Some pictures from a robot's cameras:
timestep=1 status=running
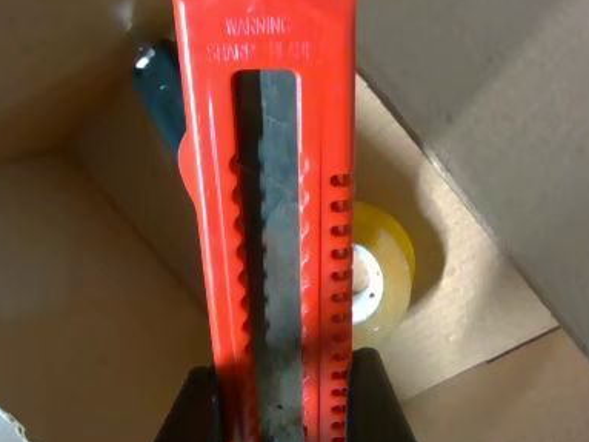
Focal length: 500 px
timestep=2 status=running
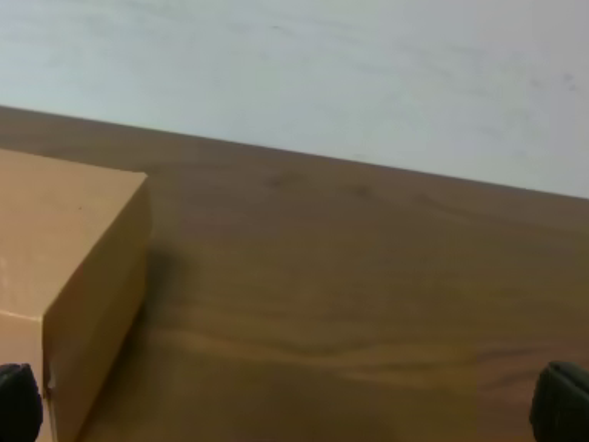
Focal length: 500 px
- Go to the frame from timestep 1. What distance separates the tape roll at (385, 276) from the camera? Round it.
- 0.18 m
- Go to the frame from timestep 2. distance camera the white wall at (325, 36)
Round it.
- 0.55 m
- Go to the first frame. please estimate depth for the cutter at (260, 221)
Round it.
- 0.07 m
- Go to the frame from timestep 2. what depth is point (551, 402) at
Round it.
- 0.09 m
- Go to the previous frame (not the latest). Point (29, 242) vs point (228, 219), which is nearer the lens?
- point (228, 219)
